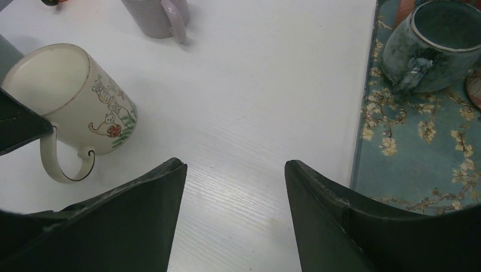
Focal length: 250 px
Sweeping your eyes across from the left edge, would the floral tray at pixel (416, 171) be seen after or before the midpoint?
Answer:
after
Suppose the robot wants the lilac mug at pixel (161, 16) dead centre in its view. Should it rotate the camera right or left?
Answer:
left
